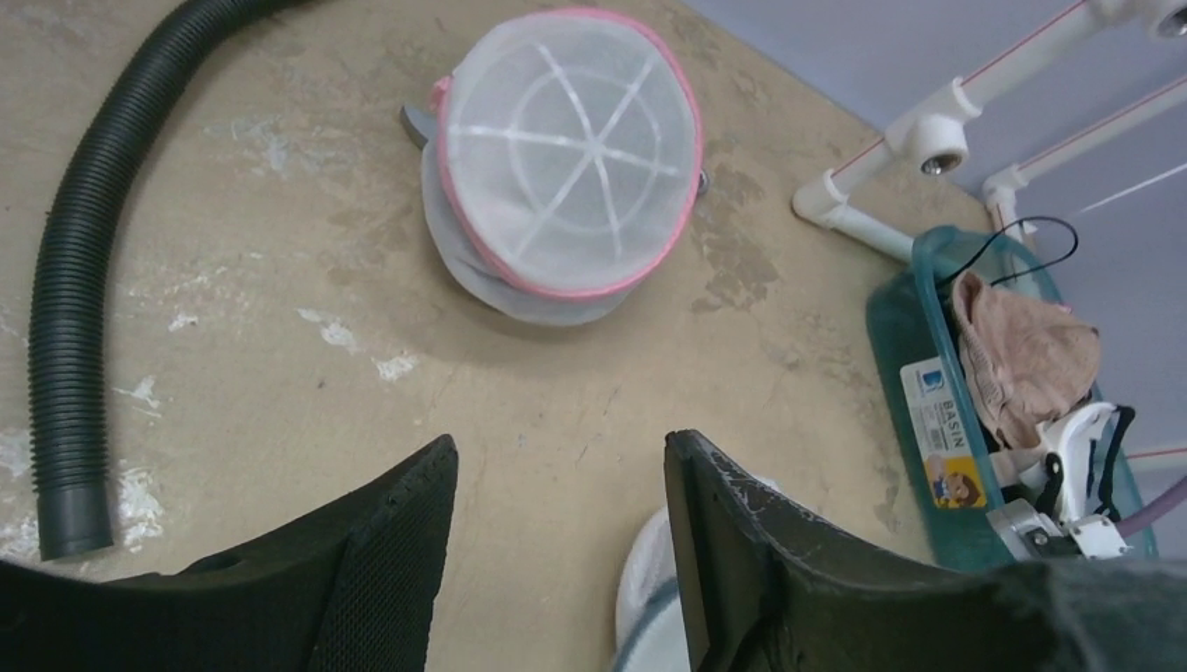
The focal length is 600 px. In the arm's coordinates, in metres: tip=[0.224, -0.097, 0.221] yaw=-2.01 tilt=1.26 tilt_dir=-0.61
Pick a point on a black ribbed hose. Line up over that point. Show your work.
Black ribbed hose: pixel (67, 388)
Going straight down, the gripper lands at: (395, 519)
Offset right in the picture: about -0.148 m
Offset up in the picture: about 0.045 m
Picture right, in the arm's axes = (cos(yaw), sin(yaw)) = (cos(-2.01), sin(-2.01)) = (-0.425, -0.905)
Picture up, in the arm's axes = (-sin(yaw), cos(yaw)) = (0.905, -0.425)
Move = offset right * picture right + offset up * picture up = -0.148 * (-0.425, -0.905) + 0.045 * (0.905, -0.425) = (0.104, 0.115) m
New position = tip + move = (0.224, -0.097) + (0.104, 0.115) = (0.328, 0.018) m
Distance to move = sqrt(0.104^2 + 0.115^2) = 0.155 m
Lined up before the move (within 0.02 m)? 0.155 >= 0.02, so no
